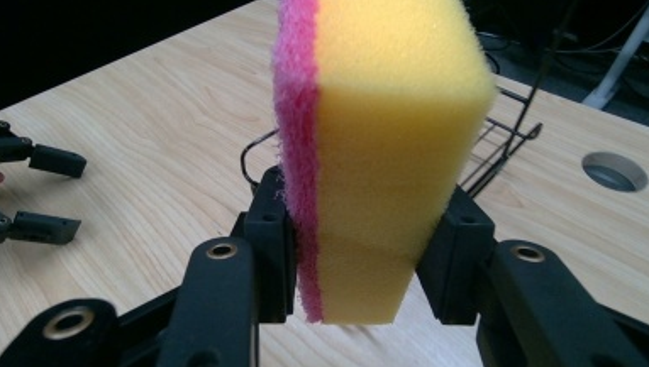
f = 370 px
Not the pixel distance, the real one: how far is the surface at (110, 115) from the surface at (33, 161)?
(A) 156 mm (B) 110 mm
B
Is the surface at (102, 185) at a shallower depth than the surface at (626, 36)?
(A) No (B) Yes
B
Checking: how far is the surface at (487, 4) from the surface at (626, 36)?
(A) 988 mm (B) 574 mm
B
depth from camera for the surface at (487, 4)
(A) 1723 mm (B) 1218 mm
A
How far off is the surface at (621, 107) from whoever took this picture?
(A) 2539 mm (B) 1447 mm (C) 4453 mm (D) 825 mm
B
